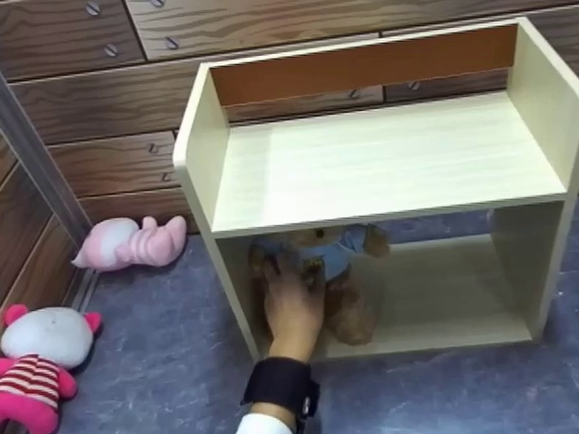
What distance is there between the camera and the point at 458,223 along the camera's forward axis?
0.899m

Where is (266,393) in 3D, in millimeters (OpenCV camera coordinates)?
(-25, 195, 591)

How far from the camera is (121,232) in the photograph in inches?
36.63

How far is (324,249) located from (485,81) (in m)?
0.346

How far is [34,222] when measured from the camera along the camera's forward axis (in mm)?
898

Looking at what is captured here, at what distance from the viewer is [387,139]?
0.626 metres

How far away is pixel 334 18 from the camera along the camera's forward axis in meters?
0.696

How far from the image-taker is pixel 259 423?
0.566m

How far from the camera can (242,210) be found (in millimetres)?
582

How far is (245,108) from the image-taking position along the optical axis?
0.820 m

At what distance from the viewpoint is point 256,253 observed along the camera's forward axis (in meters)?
0.738

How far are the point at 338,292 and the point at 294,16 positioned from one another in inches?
16.13

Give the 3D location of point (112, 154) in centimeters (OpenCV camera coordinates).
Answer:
(-30.5, -10.9, 87.6)

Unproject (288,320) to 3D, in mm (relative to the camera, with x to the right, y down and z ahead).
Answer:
(0, 127, 647)
